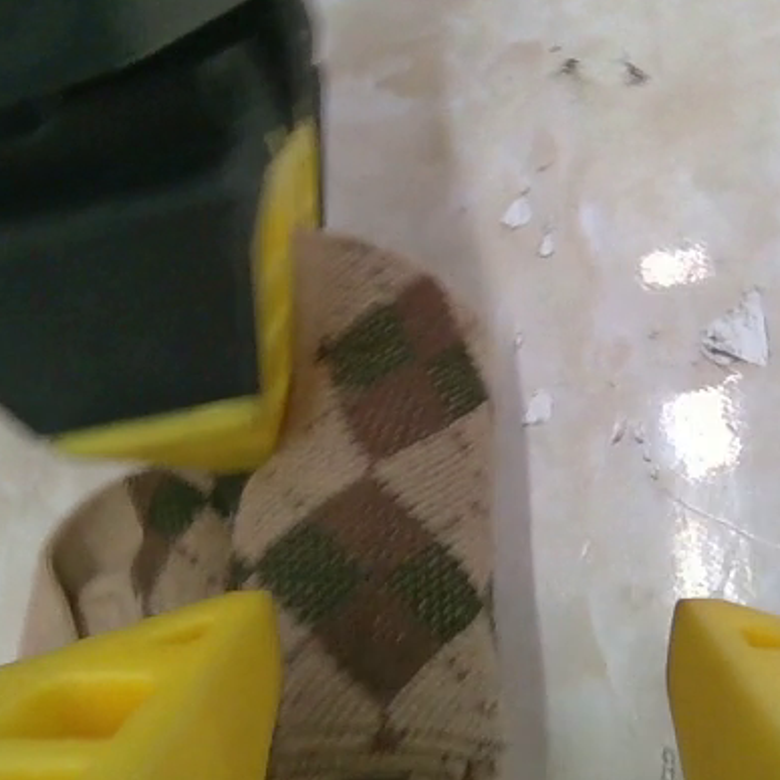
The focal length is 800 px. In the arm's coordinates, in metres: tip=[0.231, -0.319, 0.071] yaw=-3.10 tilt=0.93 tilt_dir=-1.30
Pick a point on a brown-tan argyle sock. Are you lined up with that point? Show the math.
Brown-tan argyle sock: at (363, 527)
Where the gripper would land if it went straight down: (569, 664)
Gap right in the picture ≈ -0.020 m
Gap up in the picture ≈ 0.017 m
Picture right, in the arm's axes = (cos(yaw), sin(yaw)) = (cos(-3.10), sin(-3.10)) = (-0.999, -0.042)
Picture up, in the arm's axes = (-sin(yaw), cos(yaw)) = (0.042, -0.999)
Move = gap right × picture right + gap up × picture up = -0.020 × (-0.999, -0.042) + 0.017 × (0.042, -0.999) = (0.021, -0.016) m
Target = tip + move = (0.231, -0.319) + (0.021, -0.016) = (0.252, -0.335) m
Length of the move = √(0.021² + (-0.016)²) = 0.026 m
Lined up (within 0.02 m)? 0.026 ≥ 0.02, so no
